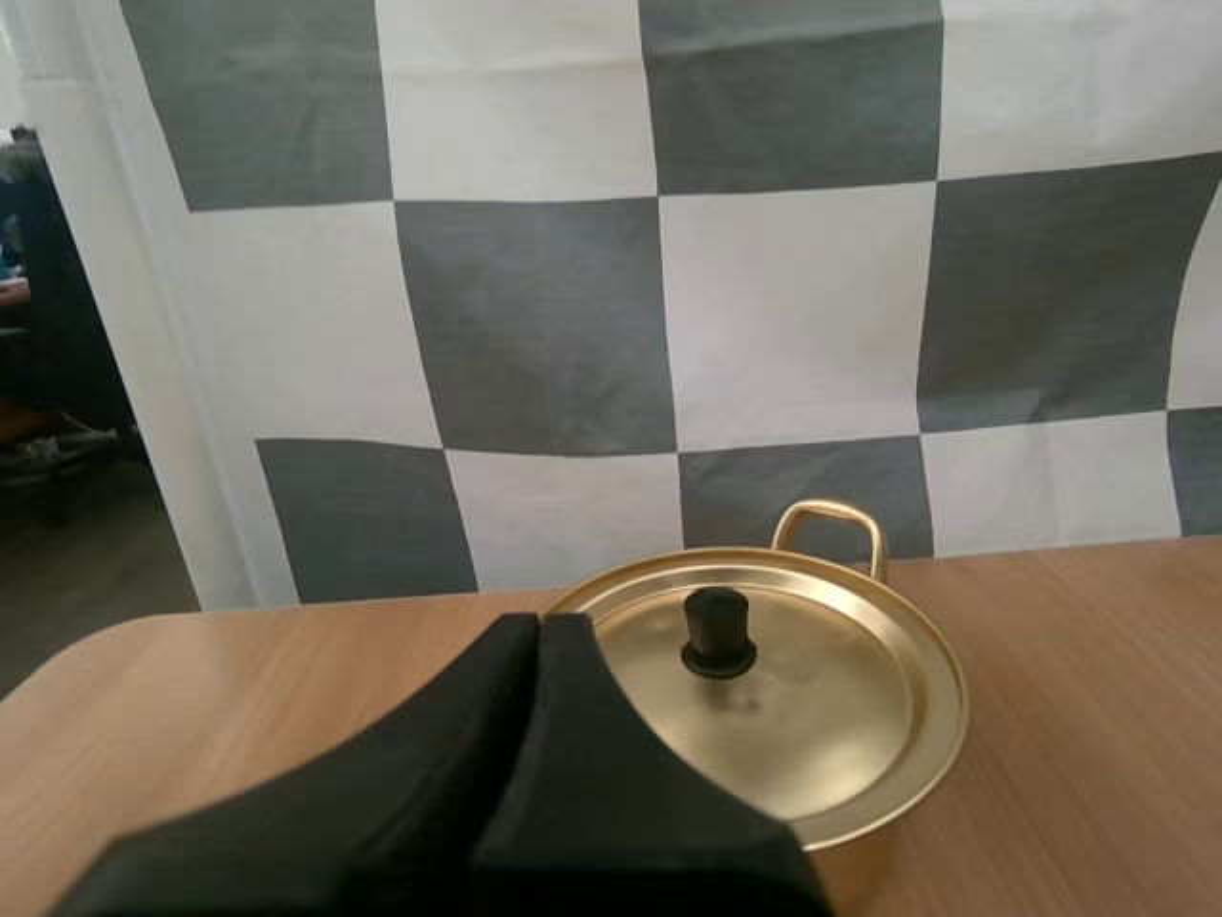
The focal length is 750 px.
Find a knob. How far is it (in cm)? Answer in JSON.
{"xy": [720, 633], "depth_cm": 26.5}
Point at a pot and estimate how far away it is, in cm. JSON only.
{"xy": [820, 725], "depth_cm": 24.7}
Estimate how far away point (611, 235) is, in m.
0.449
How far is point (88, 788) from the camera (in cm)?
34.6
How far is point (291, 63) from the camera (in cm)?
41.9
